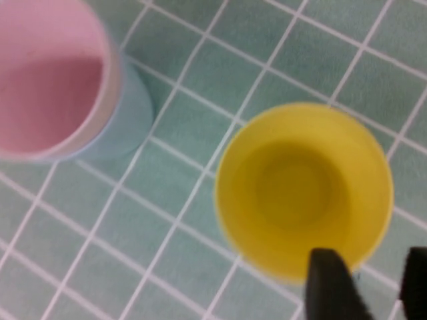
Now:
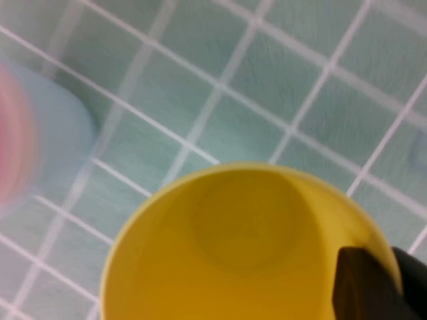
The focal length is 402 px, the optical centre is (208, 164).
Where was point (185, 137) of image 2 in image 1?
[235, 113]
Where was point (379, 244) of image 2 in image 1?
on the gripper
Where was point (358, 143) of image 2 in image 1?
[394, 113]
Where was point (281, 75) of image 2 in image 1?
[320, 56]
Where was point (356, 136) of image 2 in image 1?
[392, 106]
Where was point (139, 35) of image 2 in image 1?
[195, 29]
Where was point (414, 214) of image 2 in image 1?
out of view
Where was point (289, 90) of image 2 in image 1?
[327, 68]
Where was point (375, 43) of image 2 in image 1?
[401, 26]
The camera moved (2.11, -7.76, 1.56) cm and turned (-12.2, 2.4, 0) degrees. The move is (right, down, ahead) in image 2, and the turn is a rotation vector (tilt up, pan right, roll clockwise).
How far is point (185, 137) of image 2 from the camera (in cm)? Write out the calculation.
In image 1: (235, 113)
Lens distortion: small
Corrected for the turn = (235, 113) rotated by (12.2, -2.4, 0) degrees = (219, 22)
Parallax in y = 22 - 137 = -115 px
Pixels from centre = 22 - 164 = -142 px
Depth = (focal length * move down - pixels from centre * move ahead) / parallax = (402 * (-7.76) - (-142) * 1.56) / (-115) = (-3119.52 - (-221.52)) / (-115) = -2898 / (-115) = 25.2 cm
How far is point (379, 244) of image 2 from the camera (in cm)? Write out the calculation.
In image 1: it moves with the camera, so can't triangulate
Depth by eye ~ 10.2 cm
